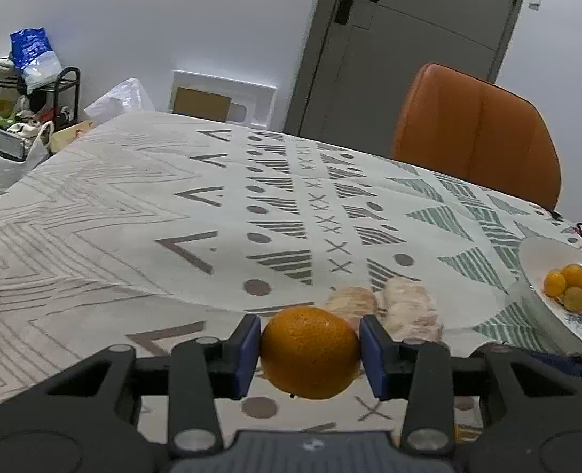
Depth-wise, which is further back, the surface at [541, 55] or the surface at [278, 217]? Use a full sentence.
Of the surface at [541, 55] and the surface at [278, 217], the more distant from the viewpoint is the surface at [541, 55].

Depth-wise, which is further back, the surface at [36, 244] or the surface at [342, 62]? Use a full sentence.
Of the surface at [36, 244] and the surface at [342, 62], the more distant from the viewpoint is the surface at [342, 62].

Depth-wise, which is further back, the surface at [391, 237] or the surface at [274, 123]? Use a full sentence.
Of the surface at [391, 237] and the surface at [274, 123], the more distant from the viewpoint is the surface at [274, 123].

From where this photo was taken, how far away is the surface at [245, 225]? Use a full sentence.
The z-distance from the camera to the surface at [245, 225] is 318 mm.

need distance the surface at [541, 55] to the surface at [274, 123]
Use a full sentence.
A straight line from the surface at [541, 55] to the surface at [274, 123] would be 1202 mm long.

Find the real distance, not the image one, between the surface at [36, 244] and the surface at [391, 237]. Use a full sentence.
As the crow flies, the surface at [36, 244] to the surface at [391, 237] is 294 mm.

